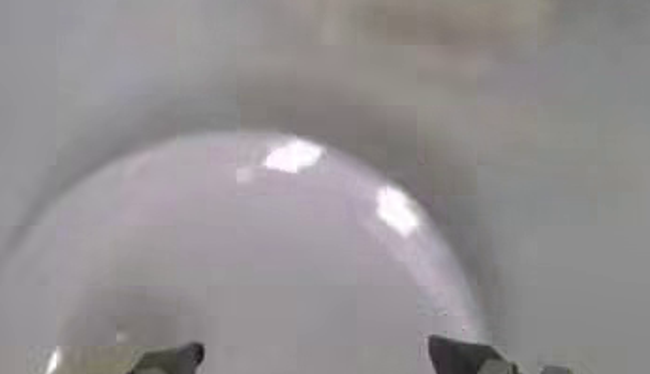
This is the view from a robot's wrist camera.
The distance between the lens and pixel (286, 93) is 0.413 m.
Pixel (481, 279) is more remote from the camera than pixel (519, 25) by 0.186 m.
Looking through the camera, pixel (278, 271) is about 0.393 m away.
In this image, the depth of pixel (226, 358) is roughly 0.386 m.
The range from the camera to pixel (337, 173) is 0.387 m.
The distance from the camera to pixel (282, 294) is 0.393 m.
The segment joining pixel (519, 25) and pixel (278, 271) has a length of 0.222 m.
